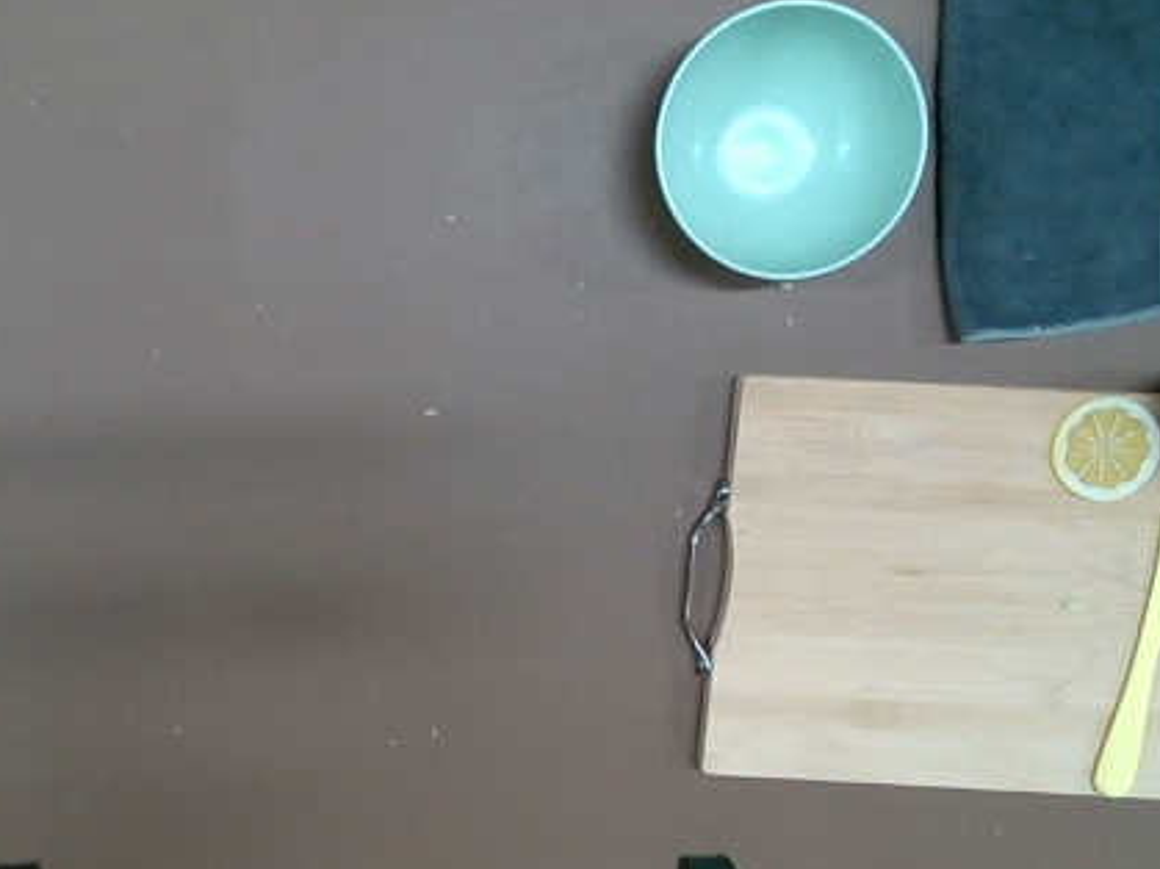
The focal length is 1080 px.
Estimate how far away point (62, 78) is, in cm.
57.5
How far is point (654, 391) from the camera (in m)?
0.599
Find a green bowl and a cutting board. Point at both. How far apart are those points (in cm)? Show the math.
Green bowl: pixel (795, 109), depth ~ 55.2 cm
Cutting board: pixel (931, 618), depth ~ 61.3 cm
Offset across the image ~ 28.9 cm
Depth offset = 61.3 - 55.2 = 6.1 cm
Distance = sqrt(offset across the image**2 + depth offset**2) = sqrt(28.9**2 + 6.1**2) = 29.5 cm
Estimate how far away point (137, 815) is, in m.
0.660
